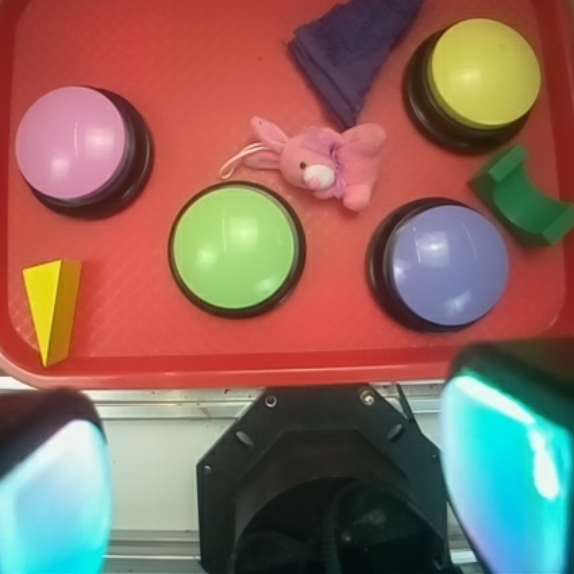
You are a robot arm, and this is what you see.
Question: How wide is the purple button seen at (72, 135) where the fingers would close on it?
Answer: Roughly 7.4 centimeters

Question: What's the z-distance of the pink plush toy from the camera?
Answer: Roughly 27.8 centimeters

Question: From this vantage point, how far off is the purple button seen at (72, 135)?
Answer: Roughly 27.7 centimeters

